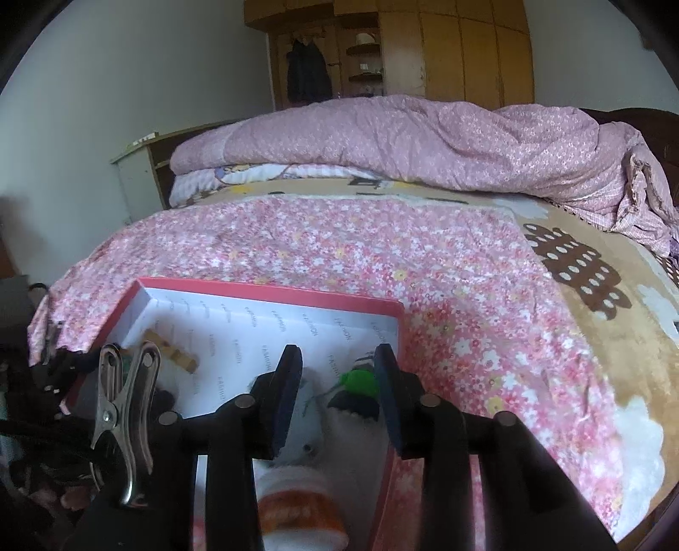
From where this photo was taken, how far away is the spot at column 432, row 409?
The spot at column 432, row 409 appears at a camera distance of 2.8 in.
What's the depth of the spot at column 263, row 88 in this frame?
Along the camera's viewing axis, the spot at column 263, row 88 is 97.7 in out.
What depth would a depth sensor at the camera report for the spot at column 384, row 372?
The z-distance from the camera to the spot at column 384, row 372 is 3.9 in.
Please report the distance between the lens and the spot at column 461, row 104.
In this image, the depth of the spot at column 461, row 104 is roughly 19.3 in.
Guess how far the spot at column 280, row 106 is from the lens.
The z-distance from the camera to the spot at column 280, row 106 is 112.8 in.
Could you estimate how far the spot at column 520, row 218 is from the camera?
The distance from the camera to the spot at column 520, row 218 comes out to 16.6 in.
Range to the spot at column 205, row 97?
The distance between the lens and the spot at column 205, row 97 is 64.8 in.
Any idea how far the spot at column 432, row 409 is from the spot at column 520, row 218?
Straight-line distance, the spot at column 432, row 409 to the spot at column 520, row 218: 20.2 in.
